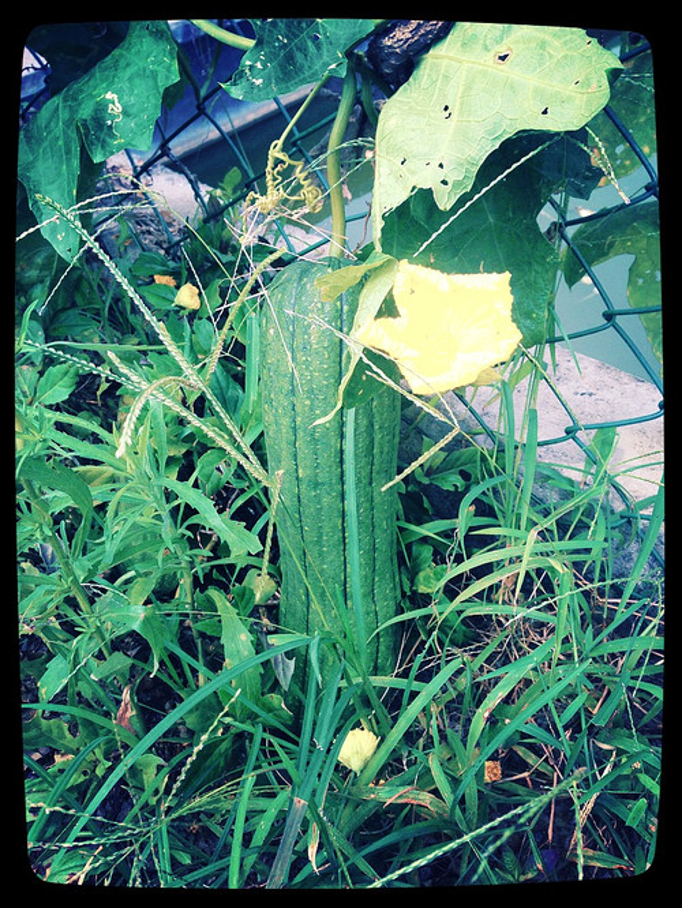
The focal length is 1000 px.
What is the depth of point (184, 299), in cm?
72.9
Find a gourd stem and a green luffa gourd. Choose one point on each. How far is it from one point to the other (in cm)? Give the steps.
Gourd stem: at (337, 164), depth ≈ 63.7 cm
Green luffa gourd: at (326, 475), depth ≈ 68.1 cm
Gap in the image plane ≈ 20.0 cm
Depth gap = 68.1 - 63.7 = 4.4 cm
Distance = √(gap in the image plane² + depth gap²) = √(20.0² + 4.4²) = 20.5 cm
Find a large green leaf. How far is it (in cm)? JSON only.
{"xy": [482, 104], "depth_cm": 56.4}
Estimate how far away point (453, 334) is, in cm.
58.6
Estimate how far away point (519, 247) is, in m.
0.63
